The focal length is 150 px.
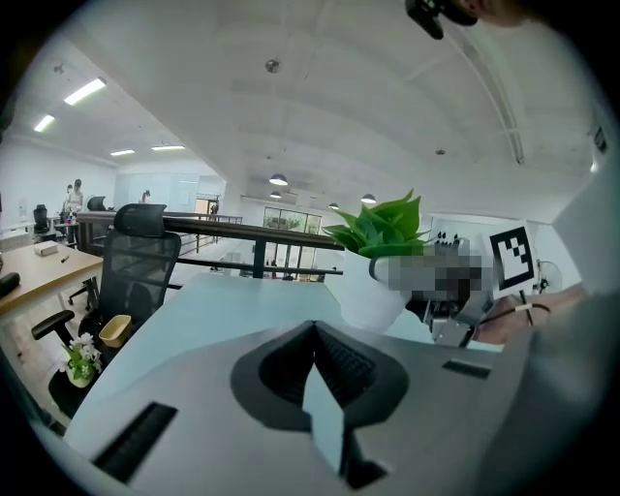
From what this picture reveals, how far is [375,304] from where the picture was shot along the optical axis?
0.15 metres

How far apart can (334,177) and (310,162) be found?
4.400 ft

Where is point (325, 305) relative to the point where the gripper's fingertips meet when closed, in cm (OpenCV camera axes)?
(6.0, 18.0, 46.7)

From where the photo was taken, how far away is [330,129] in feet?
9.93

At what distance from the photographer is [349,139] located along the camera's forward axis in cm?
330.2

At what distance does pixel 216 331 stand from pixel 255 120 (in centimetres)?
444.3

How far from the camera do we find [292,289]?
67.6cm

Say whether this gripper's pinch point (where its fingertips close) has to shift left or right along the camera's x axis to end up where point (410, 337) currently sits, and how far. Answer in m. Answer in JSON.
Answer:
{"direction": "right", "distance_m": 0.349}

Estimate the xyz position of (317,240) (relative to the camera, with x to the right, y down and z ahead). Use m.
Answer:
(0.045, -0.049, 0.843)

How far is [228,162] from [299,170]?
2.78 meters

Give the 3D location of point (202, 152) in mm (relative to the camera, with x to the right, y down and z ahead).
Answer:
(-2207, -2009, 2295)

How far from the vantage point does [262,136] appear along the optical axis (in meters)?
3.49

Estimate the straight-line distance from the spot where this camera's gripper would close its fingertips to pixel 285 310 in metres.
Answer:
0.43

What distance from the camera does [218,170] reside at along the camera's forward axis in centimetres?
342.0

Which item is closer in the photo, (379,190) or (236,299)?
(236,299)

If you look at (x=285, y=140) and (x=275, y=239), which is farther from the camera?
(x=285, y=140)

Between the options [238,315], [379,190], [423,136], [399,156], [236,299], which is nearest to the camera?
[238,315]

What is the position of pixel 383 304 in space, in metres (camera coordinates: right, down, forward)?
(0.082, 0.062, 0.147)

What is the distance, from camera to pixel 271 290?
630mm

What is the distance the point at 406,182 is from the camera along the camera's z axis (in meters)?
4.09

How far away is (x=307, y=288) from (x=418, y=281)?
63.6cm

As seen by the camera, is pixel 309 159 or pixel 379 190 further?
pixel 379 190

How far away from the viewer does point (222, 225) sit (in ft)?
2.28

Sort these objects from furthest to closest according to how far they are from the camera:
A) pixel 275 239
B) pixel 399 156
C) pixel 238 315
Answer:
pixel 399 156, pixel 275 239, pixel 238 315

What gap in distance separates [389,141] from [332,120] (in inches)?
61.04

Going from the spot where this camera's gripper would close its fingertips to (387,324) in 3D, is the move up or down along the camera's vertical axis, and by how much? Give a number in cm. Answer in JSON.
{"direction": "down", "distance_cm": 4.1}

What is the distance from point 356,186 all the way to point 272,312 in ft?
22.16
